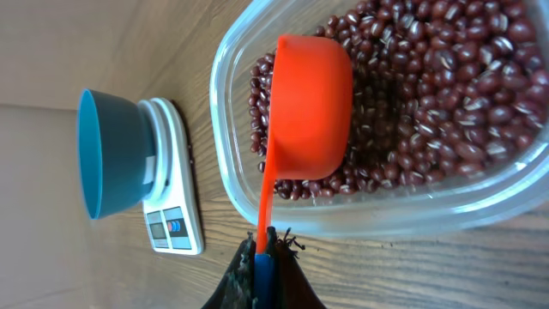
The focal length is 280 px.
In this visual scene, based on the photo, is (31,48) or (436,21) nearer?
(436,21)

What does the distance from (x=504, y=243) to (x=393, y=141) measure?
7.2 centimetres

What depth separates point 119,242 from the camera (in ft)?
2.159

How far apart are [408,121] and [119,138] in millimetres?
293

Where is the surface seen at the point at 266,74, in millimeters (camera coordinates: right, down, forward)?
(-4, -48, 171)

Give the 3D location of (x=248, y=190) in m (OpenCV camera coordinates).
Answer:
(-0.014, 0.021, 0.163)

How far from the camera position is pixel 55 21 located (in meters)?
0.518

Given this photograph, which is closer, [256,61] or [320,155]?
[320,155]

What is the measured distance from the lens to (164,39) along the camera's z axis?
42.0cm

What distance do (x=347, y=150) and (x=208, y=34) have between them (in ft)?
0.841

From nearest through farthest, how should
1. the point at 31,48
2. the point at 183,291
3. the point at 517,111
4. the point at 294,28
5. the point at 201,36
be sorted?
the point at 517,111, the point at 294,28, the point at 201,36, the point at 183,291, the point at 31,48

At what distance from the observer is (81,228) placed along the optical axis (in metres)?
0.982

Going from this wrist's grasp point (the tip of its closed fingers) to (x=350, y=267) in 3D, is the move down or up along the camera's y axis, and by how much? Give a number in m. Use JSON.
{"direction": "down", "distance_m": 0.044}

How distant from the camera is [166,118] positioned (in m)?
0.356

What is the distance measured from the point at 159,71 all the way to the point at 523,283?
463 mm

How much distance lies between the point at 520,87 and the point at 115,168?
33.1 centimetres

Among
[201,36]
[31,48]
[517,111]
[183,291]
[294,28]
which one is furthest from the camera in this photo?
[31,48]

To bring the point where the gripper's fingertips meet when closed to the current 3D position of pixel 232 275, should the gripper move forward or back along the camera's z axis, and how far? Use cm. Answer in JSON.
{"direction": "back", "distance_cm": 2.7}

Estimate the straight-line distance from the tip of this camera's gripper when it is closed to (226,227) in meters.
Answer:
0.223

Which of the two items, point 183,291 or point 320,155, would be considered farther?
point 183,291

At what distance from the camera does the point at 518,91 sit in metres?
0.095

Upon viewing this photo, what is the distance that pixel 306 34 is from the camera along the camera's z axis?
0.157 m

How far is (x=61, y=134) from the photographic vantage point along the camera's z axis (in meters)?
0.955

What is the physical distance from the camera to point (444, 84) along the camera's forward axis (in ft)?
0.366

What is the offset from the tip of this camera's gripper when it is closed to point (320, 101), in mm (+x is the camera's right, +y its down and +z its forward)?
(18, -54, 11)

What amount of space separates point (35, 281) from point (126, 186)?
901 millimetres

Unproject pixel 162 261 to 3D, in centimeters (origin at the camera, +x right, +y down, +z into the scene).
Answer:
(-18.0, 17.7, 45.5)
